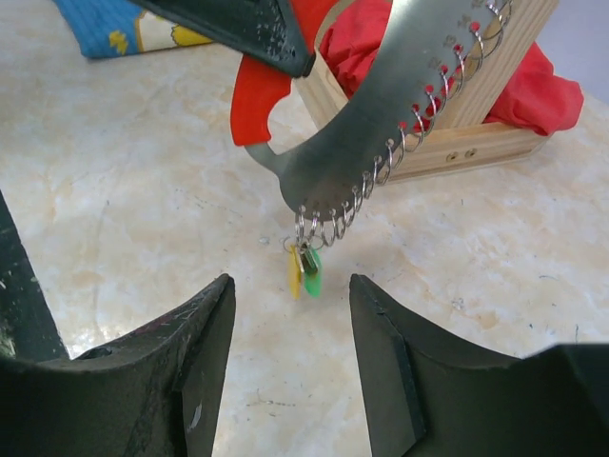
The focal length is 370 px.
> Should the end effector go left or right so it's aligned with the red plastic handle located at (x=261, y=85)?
left
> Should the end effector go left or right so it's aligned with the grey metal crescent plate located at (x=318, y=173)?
right
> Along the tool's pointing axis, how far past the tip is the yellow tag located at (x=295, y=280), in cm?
7.5
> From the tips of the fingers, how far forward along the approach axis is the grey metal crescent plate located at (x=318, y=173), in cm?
7.0
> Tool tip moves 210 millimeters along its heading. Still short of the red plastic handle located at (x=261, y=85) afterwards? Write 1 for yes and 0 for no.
0
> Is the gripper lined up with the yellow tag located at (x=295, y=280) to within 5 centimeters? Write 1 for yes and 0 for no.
0
